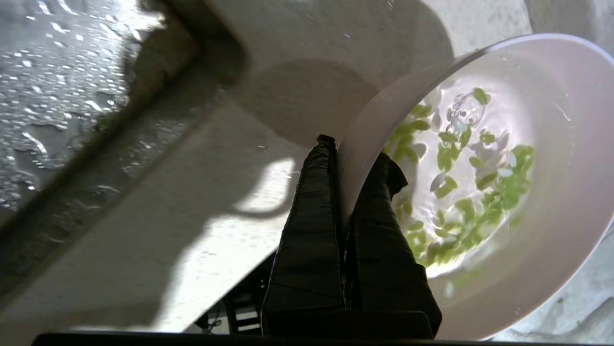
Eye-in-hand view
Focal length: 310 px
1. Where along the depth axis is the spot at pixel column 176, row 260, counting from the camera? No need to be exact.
210 millimetres
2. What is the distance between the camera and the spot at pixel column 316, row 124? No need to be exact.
210 millimetres
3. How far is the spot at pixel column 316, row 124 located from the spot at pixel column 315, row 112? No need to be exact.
9 millimetres
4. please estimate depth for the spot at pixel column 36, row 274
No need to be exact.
179 millimetres
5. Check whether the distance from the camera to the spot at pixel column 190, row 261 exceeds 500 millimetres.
nope
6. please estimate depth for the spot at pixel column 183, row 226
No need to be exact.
201 millimetres
